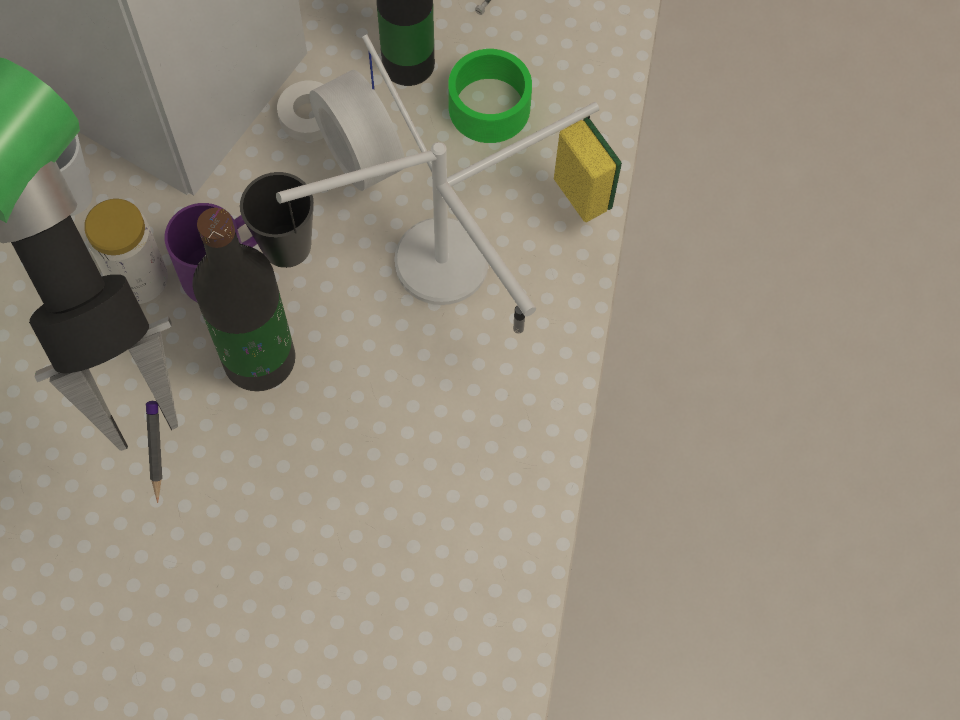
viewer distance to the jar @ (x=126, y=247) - 1.5 metres
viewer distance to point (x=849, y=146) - 2.6 metres
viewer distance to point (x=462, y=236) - 1.6 metres
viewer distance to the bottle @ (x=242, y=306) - 1.4 metres
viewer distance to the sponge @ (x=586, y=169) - 1.5 metres
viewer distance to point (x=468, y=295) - 1.6 metres
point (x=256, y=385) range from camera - 1.5 metres
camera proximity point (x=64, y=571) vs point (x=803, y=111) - Point (x=64, y=571)
